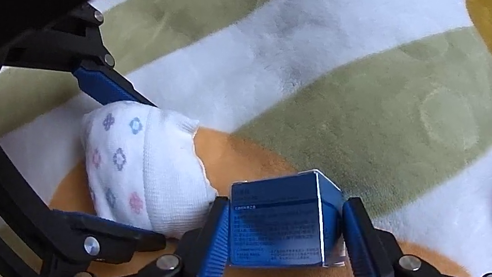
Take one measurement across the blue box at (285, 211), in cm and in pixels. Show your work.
Actual size: about 3.3 cm
Opposite edges: (285, 176), (287, 266)
Size in the image = sqrt((287 - 285)^2 + (266 - 176)^2) = 90 px
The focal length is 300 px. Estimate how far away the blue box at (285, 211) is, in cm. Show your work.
Distance from the camera = focal length * actual size / size in the image = 300 * 3.3 / 90 = 11.0 cm
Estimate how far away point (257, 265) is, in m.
0.10
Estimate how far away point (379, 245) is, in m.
0.08
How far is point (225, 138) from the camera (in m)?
0.14
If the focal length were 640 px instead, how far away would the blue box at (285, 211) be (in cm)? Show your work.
Distance from the camera = focal length * actual size / size in the image = 640 * 3.3 / 90 = 23.5 cm
